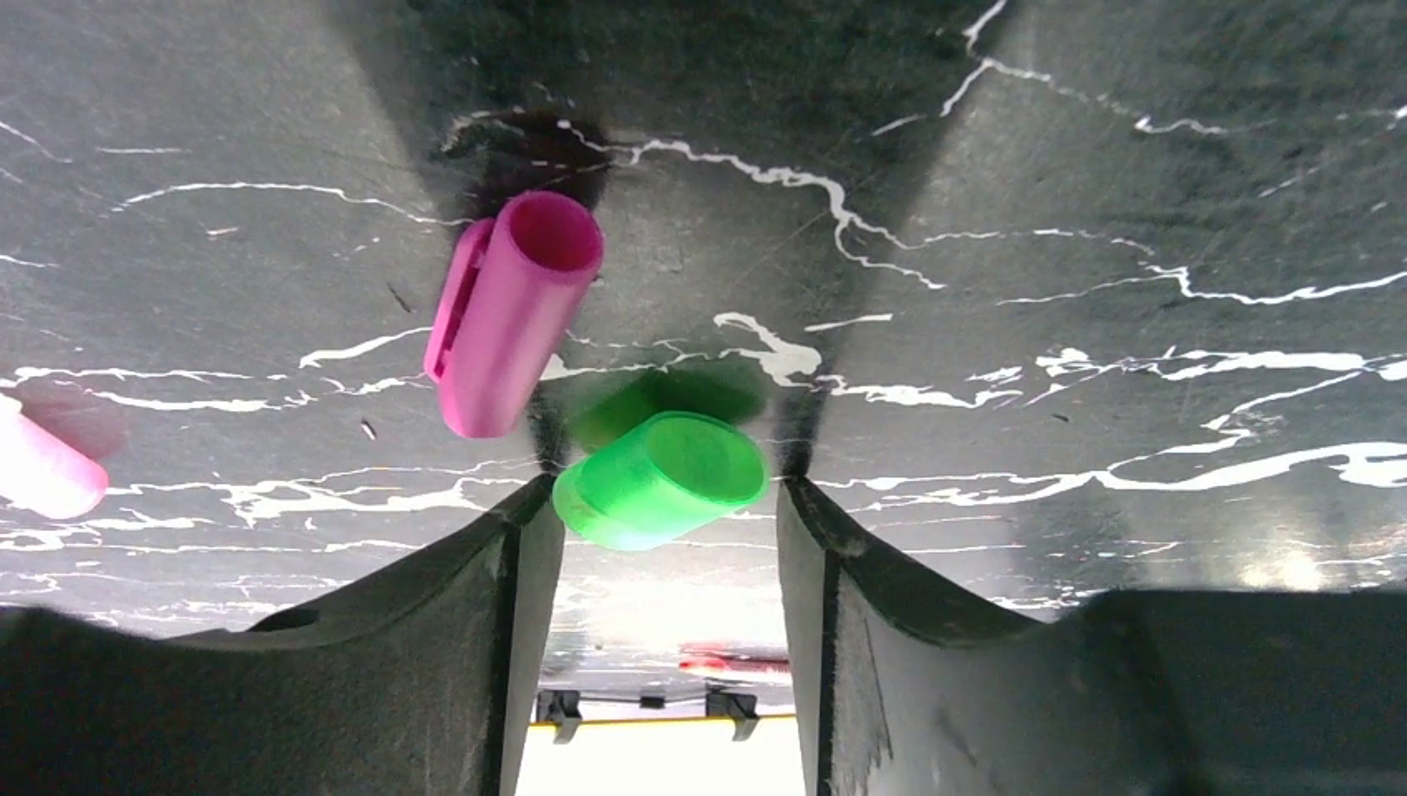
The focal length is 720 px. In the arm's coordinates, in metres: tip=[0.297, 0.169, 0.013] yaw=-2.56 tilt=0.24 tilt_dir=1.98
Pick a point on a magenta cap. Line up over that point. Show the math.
Magenta cap: pixel (525, 266)
Going straight down, the gripper lands at: (667, 482)
Error right in the image: about -0.009 m
Error up in the image: about 0.086 m
Image right, in the arm's axes = (cos(yaw), sin(yaw)) = (cos(-2.56), sin(-2.56)) = (-0.836, -0.549)
Image up, in the arm's axes = (-sin(yaw), cos(yaw)) = (0.549, -0.836)
Move = error right * image right + error up * image up = -0.009 * (-0.836, -0.549) + 0.086 * (0.549, -0.836) = (0.055, -0.067) m
New position = tip + move = (0.297, 0.169) + (0.055, -0.067) = (0.352, 0.102) m
Length of the move = sqrt(0.055^2 + (-0.067)^2) = 0.087 m
Lined up already (within 0.02 m)? 0.087 >= 0.02, so no
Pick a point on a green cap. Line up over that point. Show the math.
Green cap: pixel (676, 473)
Going straight down, the gripper lands at: (667, 482)
Error right in the image: about 0.004 m
Error up in the image: about 0.038 m
Image right, in the arm's axes = (cos(yaw), sin(yaw)) = (cos(-2.56), sin(-2.56)) = (-0.836, -0.549)
Image up, in the arm's axes = (-sin(yaw), cos(yaw)) = (0.549, -0.836)
Move = error right * image right + error up * image up = 0.004 * (-0.836, -0.549) + 0.038 * (0.549, -0.836) = (0.018, -0.034) m
New position = tip + move = (0.297, 0.169) + (0.018, -0.034) = (0.315, 0.135) m
Length of the move = sqrt(0.018^2 + (-0.034)^2) = 0.038 m
Lined up already (within 0.02 m)? 0.038 >= 0.02, so no
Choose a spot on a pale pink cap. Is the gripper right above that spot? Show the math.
Pale pink cap: pixel (50, 476)
Going straight down, the gripper lands at: (667, 482)
Error right in the image: about -0.110 m
Error up in the image: about 0.020 m
Image right, in the arm's axes = (cos(yaw), sin(yaw)) = (cos(-2.56), sin(-2.56)) = (-0.836, -0.549)
Image up, in the arm's axes = (-sin(yaw), cos(yaw)) = (0.549, -0.836)
Move = error right * image right + error up * image up = -0.110 * (-0.836, -0.549) + 0.020 * (0.549, -0.836) = (0.103, 0.044) m
New position = tip + move = (0.297, 0.169) + (0.103, 0.044) = (0.400, 0.213) m
Length of the move = sqrt(0.103^2 + 0.044^2) = 0.112 m
Lined up (within 0.02 m)? 0.112 >= 0.02, so no
